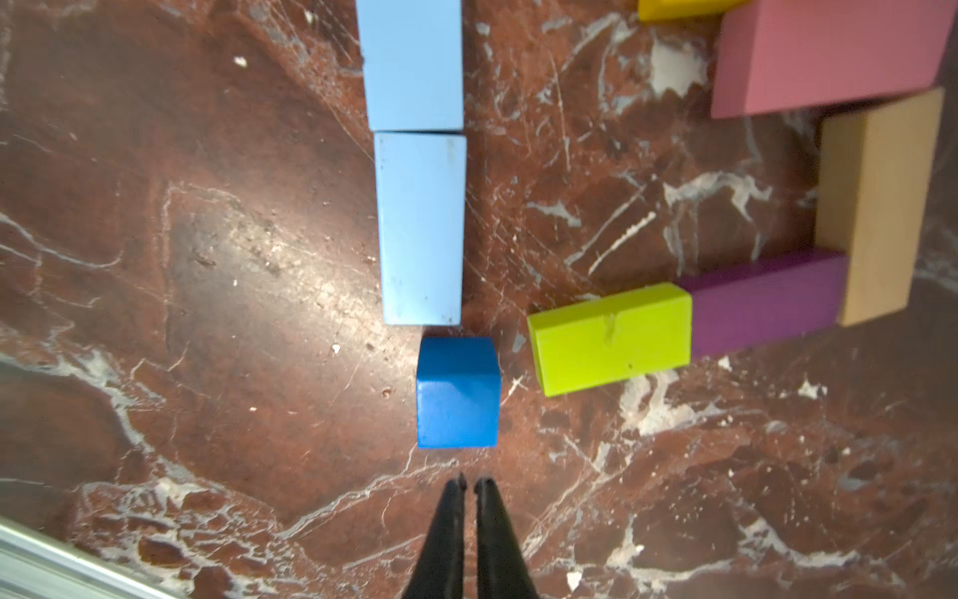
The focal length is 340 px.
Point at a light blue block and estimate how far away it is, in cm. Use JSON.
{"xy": [420, 160], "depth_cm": 10.6}
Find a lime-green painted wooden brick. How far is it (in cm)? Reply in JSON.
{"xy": [623, 335], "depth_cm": 13.2}
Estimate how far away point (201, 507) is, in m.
0.17
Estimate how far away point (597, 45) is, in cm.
11.1
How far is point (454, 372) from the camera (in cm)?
11.9
